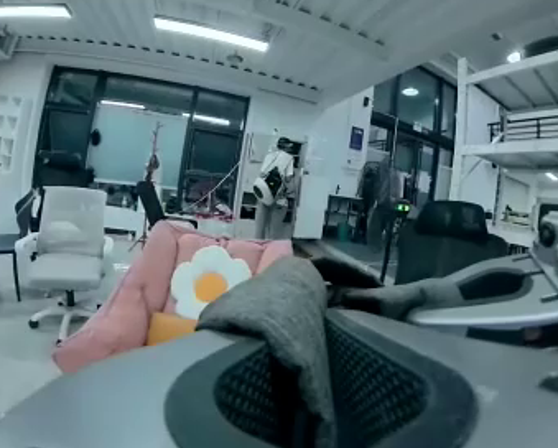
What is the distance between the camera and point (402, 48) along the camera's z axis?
6.937 ft

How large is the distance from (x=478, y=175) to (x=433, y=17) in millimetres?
5729

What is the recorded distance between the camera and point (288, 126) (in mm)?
4178

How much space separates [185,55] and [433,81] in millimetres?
6256

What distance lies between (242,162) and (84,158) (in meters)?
2.734

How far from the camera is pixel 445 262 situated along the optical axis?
103.6 centimetres

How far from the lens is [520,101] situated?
1037mm

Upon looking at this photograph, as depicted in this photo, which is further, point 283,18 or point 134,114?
point 134,114

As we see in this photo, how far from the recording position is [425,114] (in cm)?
537.8

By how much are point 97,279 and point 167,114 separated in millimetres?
3464

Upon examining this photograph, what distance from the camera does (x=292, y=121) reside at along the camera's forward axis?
417.4 centimetres

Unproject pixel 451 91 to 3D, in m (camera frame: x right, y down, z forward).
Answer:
(5.046, -3.817, 5.567)

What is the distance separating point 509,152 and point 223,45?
357.2 cm

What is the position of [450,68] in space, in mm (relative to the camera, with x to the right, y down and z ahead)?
(4618, -4172, 4961)

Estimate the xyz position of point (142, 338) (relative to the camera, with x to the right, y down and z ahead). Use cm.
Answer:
(-50.1, 42.5, 84.9)

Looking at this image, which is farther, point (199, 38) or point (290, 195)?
point (290, 195)

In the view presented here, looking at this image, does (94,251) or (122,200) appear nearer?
(94,251)

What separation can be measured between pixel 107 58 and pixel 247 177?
10.177 ft

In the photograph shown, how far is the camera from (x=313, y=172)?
14.066 feet

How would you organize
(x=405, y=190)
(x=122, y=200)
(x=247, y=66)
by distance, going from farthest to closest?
(x=405, y=190), (x=122, y=200), (x=247, y=66)

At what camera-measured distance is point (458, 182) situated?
1.161 meters

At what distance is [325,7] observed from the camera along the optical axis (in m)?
1.874

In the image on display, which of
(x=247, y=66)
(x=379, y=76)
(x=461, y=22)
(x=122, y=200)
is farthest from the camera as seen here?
(x=122, y=200)
